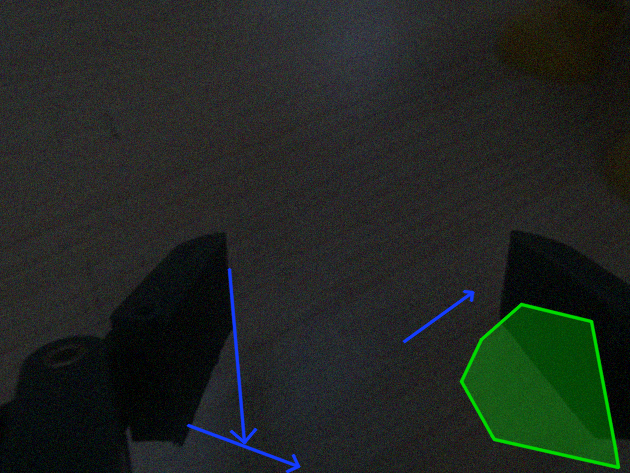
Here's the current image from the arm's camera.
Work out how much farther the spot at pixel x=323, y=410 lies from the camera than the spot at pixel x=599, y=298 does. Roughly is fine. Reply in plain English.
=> Depth difference is 2 inches.
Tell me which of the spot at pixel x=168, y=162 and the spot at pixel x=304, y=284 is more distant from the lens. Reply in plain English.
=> I think the spot at pixel x=168, y=162.
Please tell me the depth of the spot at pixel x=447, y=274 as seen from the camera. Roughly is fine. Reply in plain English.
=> About 6 inches from the camera.
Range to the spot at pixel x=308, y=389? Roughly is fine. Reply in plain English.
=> The spot at pixel x=308, y=389 sits about 5 inches away.
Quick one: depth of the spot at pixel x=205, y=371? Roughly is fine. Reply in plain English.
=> Close to 3 inches.
